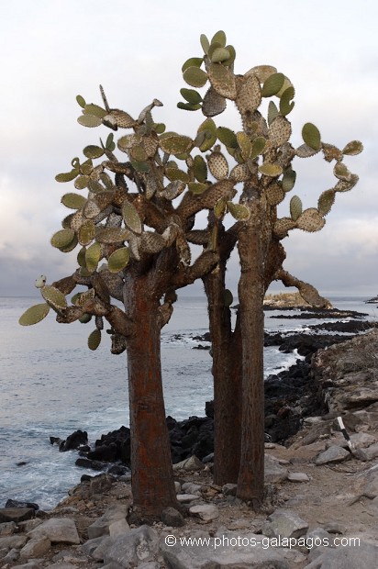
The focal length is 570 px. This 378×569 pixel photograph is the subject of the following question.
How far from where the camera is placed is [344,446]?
7980 millimetres

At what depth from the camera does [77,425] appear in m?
17.0

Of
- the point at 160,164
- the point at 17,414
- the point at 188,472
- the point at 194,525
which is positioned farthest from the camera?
the point at 17,414

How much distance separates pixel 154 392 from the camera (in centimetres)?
616

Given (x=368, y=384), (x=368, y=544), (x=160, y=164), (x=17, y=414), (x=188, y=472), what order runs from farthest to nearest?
(x=17, y=414) > (x=368, y=384) > (x=188, y=472) > (x=160, y=164) > (x=368, y=544)

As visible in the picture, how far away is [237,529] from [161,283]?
261 centimetres

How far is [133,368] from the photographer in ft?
20.3

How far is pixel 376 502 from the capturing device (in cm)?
588

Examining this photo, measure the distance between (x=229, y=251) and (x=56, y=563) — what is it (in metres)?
4.02

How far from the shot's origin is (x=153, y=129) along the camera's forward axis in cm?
636

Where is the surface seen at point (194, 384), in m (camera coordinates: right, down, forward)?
(0.26, 4.27, 24.38)

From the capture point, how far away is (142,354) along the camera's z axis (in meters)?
6.21

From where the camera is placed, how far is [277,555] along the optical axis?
15.0 ft

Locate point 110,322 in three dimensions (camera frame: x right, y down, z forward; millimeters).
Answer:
(-834, 405, 6039)

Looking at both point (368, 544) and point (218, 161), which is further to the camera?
point (218, 161)

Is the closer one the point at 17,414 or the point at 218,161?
the point at 218,161

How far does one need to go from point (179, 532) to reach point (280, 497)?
139cm

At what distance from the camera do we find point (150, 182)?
251 inches

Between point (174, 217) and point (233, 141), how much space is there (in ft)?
4.01

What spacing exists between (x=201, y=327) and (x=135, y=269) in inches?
2359

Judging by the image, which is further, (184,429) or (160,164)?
(184,429)

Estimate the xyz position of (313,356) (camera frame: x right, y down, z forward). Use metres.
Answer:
(4.84, 2.80, 22.09)

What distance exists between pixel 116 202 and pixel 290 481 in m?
3.95
